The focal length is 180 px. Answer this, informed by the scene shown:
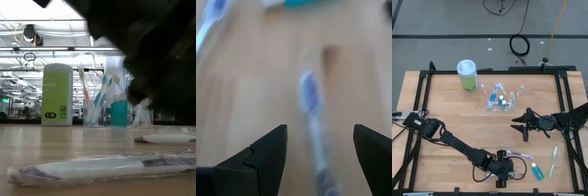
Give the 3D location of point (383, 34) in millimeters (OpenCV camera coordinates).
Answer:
(85, -61, 163)

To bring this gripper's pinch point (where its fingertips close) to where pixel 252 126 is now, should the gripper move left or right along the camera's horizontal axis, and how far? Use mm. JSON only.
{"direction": "left", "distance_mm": 44}

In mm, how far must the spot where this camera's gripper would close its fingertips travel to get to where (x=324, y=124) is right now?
16

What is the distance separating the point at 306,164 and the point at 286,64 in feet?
0.250

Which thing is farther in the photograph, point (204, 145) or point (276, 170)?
point (204, 145)

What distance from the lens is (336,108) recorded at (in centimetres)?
12.9

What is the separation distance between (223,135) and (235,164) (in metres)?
0.061

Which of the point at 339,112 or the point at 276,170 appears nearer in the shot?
the point at 276,170

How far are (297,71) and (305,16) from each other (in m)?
0.060

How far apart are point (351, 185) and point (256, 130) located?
7.1 centimetres

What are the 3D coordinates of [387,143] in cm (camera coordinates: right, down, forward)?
(4.1, 2.0, 7.5)

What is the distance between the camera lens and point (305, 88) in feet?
0.437

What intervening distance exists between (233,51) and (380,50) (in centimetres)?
12.7

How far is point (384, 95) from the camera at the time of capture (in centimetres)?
13.6

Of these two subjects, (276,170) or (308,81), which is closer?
(276,170)

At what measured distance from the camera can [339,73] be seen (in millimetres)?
141

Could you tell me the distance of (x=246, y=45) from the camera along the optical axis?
0.146 m

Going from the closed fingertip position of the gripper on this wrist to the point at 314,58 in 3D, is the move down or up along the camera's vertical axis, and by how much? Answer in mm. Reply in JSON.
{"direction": "up", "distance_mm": 53}

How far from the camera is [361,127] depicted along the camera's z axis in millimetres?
97

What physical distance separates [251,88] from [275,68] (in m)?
0.025

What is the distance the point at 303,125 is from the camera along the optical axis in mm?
122

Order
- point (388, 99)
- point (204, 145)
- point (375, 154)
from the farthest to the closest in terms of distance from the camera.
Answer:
1. point (388, 99)
2. point (204, 145)
3. point (375, 154)

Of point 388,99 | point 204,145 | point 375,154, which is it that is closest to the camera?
point 375,154

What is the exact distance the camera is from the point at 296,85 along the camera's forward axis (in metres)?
0.134

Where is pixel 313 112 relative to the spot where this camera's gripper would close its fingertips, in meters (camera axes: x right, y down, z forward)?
(-0.002, -0.010, 0.017)

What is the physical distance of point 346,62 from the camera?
14.6 centimetres

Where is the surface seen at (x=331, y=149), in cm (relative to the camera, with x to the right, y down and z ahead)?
(2.6, 3.5, 11.7)
